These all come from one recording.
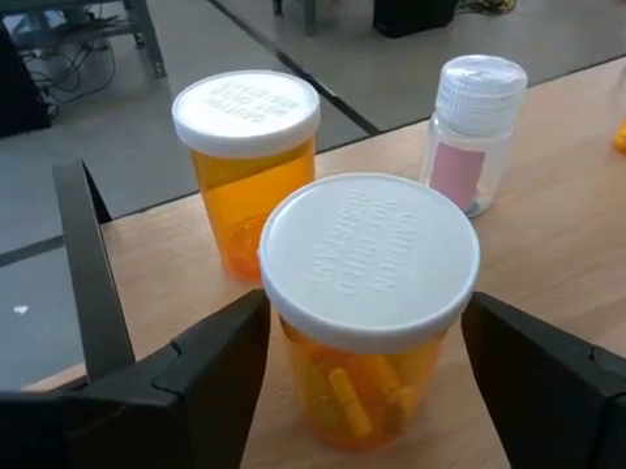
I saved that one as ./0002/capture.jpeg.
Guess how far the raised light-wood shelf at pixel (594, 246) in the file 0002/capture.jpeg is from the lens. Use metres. 0.17
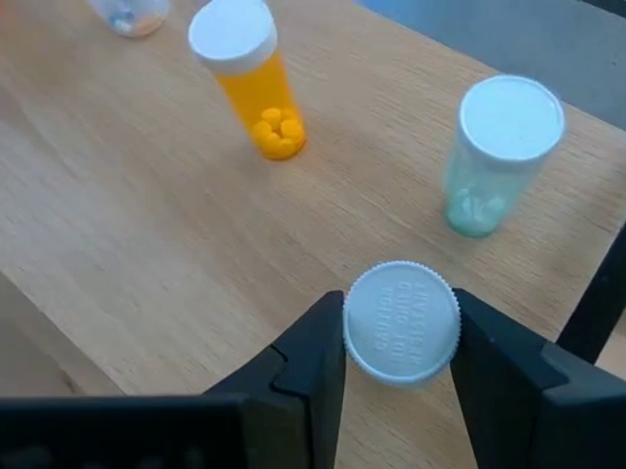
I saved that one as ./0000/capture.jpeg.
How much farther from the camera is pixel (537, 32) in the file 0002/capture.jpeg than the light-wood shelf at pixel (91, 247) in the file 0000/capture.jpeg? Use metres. 2.90
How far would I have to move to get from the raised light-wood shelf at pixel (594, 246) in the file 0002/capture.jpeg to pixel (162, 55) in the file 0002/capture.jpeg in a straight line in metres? 3.28
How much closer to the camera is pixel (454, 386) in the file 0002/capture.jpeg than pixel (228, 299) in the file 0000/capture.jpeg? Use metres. 0.03
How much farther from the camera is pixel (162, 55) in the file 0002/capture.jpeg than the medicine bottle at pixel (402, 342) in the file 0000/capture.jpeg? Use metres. 2.89
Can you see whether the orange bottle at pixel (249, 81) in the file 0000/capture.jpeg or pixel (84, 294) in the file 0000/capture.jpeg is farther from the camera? pixel (84, 294) in the file 0000/capture.jpeg
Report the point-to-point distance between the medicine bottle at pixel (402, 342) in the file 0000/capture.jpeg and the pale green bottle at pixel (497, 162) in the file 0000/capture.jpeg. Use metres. 0.05
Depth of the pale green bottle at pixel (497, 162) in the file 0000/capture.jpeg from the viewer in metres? 0.10
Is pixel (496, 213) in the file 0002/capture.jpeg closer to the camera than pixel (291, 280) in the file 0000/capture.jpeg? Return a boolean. false
